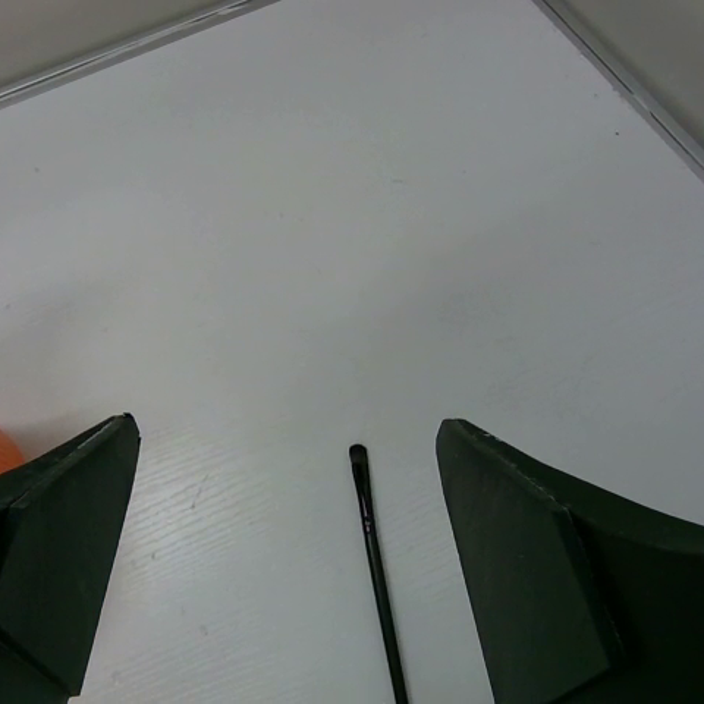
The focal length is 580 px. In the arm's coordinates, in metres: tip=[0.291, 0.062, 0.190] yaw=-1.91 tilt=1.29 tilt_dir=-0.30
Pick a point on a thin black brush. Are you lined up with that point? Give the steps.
Thin black brush: pixel (374, 571)
Spot straight below the gripper: (341, 531)
Error right in the picture ~ 0.017 m
Error up in the picture ~ -0.022 m
Picture right, in the arm's axes = (cos(yaw), sin(yaw)) = (cos(-1.91), sin(-1.91)) = (-0.333, -0.943)
Picture up, in the arm's axes = (-sin(yaw), cos(yaw)) = (0.943, -0.333)
Move = error right * picture right + error up * picture up = 0.017 * (-0.333, -0.943) + (-0.022) * (0.943, -0.333) = (-0.026, -0.009) m
Target = tip + move = (0.291, 0.062) + (-0.026, -0.009) = (0.265, 0.053) m
Distance to move = sqrt((-0.026)**2 + (-0.009)**2) = 0.028 m
Lined up (within 0.02 m)? 0.028 >= 0.02, so no
